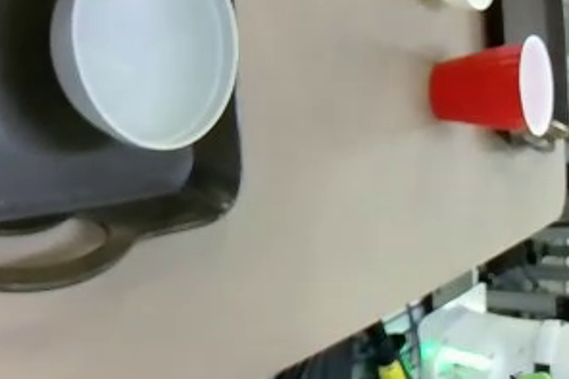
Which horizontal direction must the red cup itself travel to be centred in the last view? left
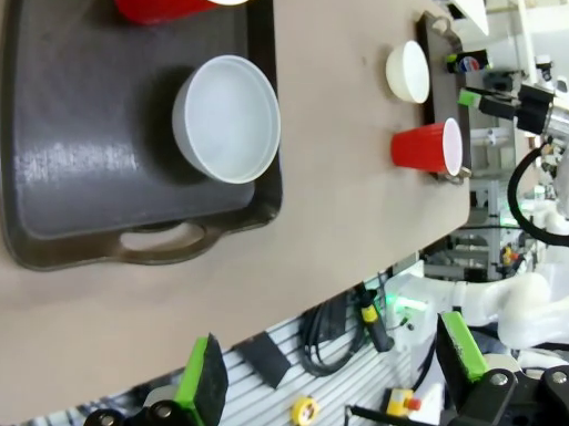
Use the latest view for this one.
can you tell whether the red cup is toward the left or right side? right
